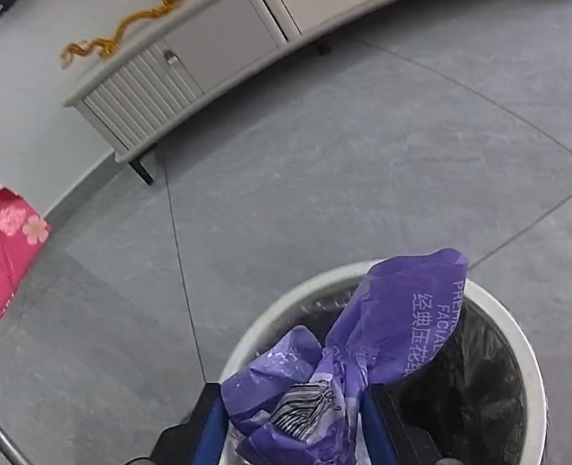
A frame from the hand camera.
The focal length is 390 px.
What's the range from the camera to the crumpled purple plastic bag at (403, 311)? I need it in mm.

120 mm

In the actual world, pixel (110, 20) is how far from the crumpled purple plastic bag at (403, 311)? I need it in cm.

141.2 cm

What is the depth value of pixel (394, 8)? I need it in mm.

1290 mm

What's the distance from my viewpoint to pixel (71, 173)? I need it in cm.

141.0 cm

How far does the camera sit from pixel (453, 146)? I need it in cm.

72.3 cm

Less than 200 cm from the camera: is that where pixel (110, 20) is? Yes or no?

yes

